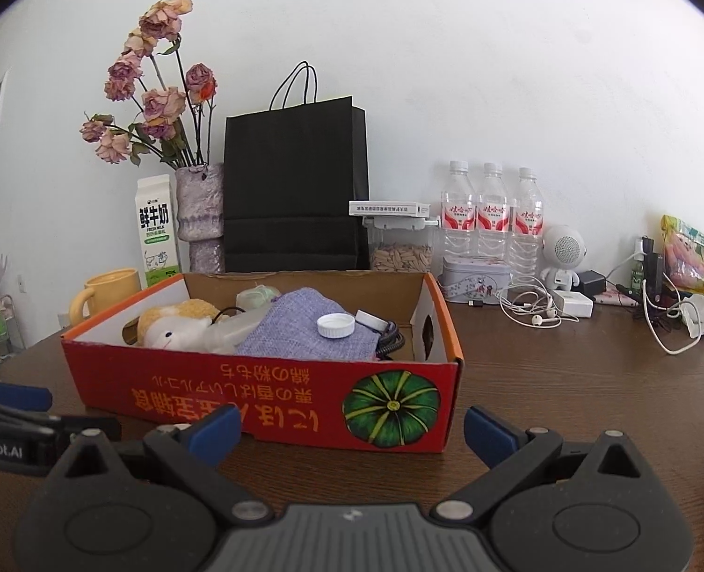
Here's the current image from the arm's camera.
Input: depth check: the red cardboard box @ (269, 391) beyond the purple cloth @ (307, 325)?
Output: Nope.
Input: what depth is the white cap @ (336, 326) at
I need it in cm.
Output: Approximately 26.3 cm.
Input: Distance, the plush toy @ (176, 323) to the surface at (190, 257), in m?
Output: Approximately 0.409 m.
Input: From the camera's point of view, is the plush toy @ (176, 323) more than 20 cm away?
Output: Yep.
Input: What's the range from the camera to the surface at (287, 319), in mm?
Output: Approximately 264 mm.
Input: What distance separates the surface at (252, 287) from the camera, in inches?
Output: Approximately 16.9 in.
